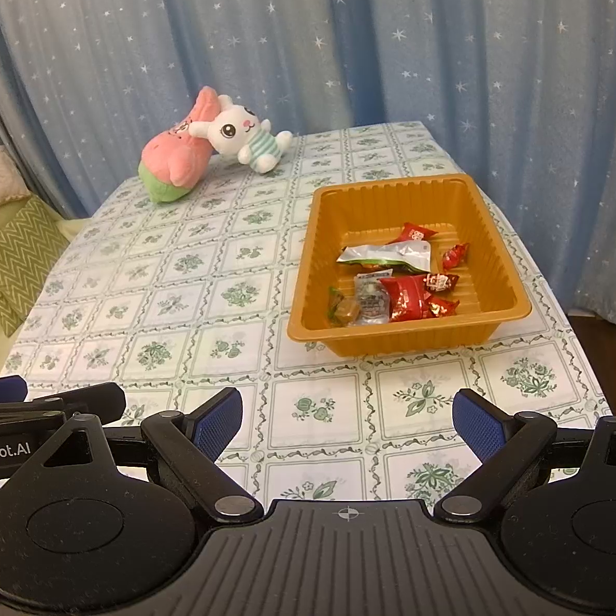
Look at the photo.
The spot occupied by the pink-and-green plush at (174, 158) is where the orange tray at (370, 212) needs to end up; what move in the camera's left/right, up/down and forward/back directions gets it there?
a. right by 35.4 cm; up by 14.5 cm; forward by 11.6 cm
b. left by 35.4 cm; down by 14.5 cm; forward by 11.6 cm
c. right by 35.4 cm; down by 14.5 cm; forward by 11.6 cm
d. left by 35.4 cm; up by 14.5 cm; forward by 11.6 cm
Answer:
d
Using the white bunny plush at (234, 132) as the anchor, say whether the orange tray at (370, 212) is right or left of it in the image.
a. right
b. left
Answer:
a
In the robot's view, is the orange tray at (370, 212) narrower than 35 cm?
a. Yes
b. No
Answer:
a
